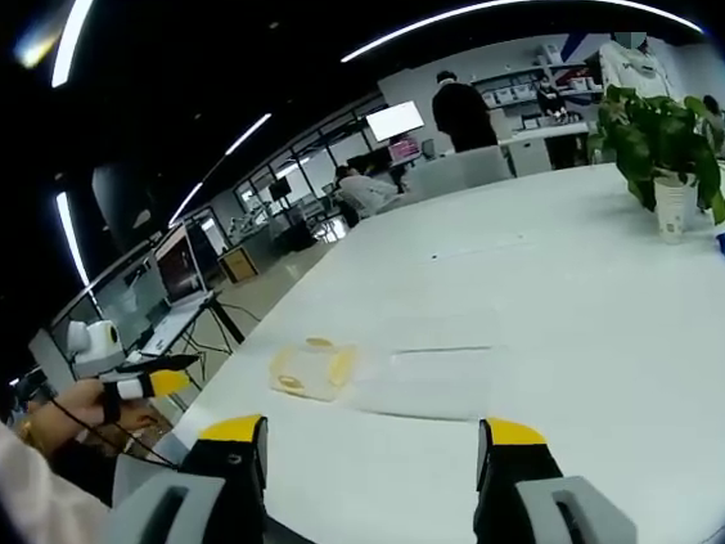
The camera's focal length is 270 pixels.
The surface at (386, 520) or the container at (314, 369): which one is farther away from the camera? The container at (314, 369)
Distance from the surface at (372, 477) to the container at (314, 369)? 24.0 cm
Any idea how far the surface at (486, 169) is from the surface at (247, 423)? 116.7 cm
